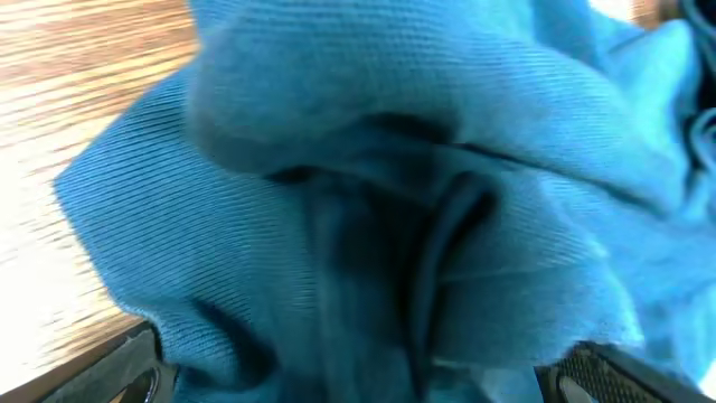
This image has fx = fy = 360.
Query: What's the distance from my viewpoint to the surface at (172, 331)? Roughly is fine.
Result: approximately 4 inches
Query: If I'm looking through this camera, how far away is the surface at (603, 362)? Roughly is fine.
Result: approximately 3 inches
Query: Check: the surface at (594, 380) nearer than 5.5 inches to camera?
Result: yes
